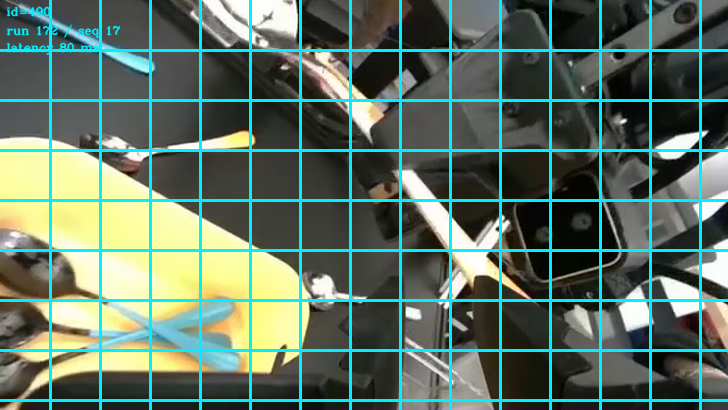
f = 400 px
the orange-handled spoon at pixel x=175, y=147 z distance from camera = 365 millimetres
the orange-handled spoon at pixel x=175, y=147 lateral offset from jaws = left by 217 millimetres
